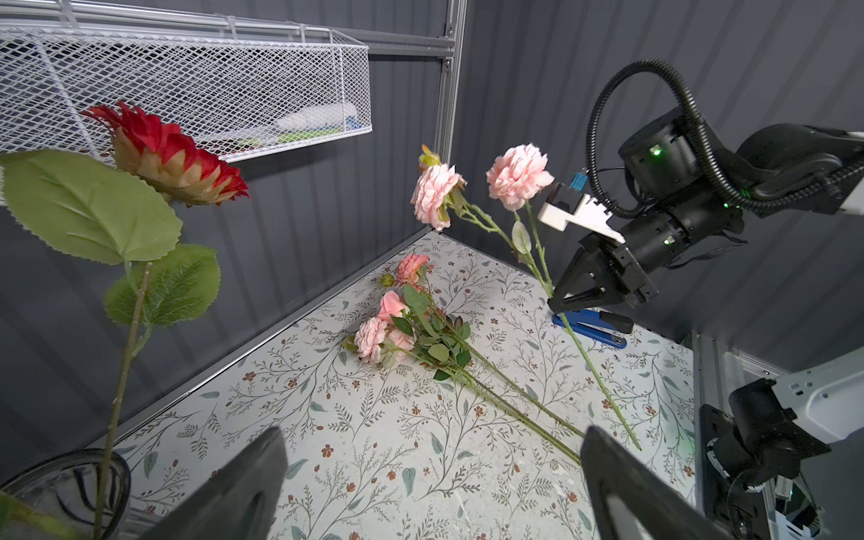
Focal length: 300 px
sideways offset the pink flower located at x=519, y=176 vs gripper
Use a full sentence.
Compared with the fingertips, the pink flower located at x=519, y=176 sits off to the side by 0.099 metres to the right.
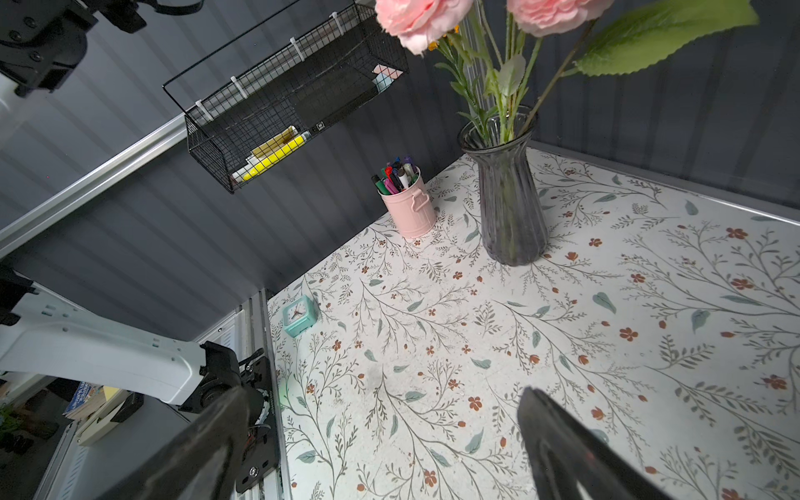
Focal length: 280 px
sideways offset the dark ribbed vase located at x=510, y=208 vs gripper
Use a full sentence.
Compared with the fingertips, the dark ribbed vase located at x=510, y=208 sits off to the side by 0.171 metres to the right.
